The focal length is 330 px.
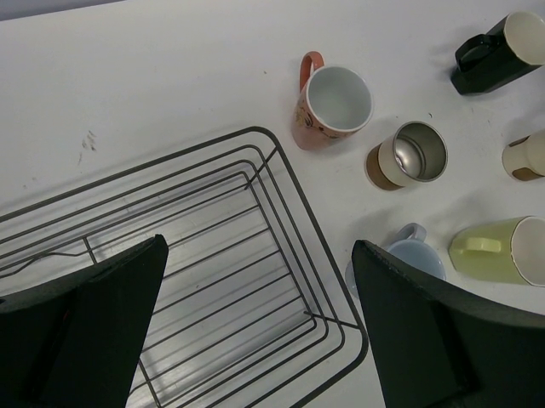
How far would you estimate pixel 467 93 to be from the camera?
537 millimetres

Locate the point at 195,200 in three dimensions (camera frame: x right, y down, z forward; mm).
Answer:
(-93, -7, 412)

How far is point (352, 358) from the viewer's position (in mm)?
424

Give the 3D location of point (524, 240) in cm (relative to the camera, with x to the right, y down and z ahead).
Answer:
(30.2, 4.1, 39.2)

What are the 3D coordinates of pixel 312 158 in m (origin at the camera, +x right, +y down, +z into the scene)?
(0.056, -0.066, 0.459)

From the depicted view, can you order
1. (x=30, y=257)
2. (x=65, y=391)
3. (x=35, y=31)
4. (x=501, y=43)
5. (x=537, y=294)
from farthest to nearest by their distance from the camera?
(x=537, y=294)
(x=501, y=43)
(x=35, y=31)
(x=30, y=257)
(x=65, y=391)

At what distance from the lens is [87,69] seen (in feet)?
1.33

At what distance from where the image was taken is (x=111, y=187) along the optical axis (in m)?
0.39

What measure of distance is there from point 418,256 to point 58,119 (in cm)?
45.1

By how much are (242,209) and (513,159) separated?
1.447 ft

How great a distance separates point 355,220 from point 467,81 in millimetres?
291

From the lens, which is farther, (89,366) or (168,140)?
(168,140)

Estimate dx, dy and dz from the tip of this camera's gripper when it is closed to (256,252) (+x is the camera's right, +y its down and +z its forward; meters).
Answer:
(-0.012, 0.040, 0.269)

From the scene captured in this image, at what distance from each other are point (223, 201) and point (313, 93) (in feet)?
0.56

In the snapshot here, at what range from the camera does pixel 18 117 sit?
377 millimetres

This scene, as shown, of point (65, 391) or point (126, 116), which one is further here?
point (126, 116)

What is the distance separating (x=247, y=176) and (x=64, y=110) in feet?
0.76

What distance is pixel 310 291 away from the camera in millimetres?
424

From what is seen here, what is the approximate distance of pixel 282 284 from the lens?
41.8 centimetres

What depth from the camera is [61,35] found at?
0.41 metres

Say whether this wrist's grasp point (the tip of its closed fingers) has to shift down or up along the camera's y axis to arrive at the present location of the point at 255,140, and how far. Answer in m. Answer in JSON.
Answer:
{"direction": "up", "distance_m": 0.105}

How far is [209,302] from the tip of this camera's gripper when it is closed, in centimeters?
27.0

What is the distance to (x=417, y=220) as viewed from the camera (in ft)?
1.58

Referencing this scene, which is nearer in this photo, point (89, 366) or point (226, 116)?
point (89, 366)

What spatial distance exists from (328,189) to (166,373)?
0.30m

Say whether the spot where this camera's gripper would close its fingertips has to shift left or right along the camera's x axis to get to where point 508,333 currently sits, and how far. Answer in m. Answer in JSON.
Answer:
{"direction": "right", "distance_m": 0.044}

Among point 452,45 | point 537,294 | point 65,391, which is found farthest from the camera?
point 452,45
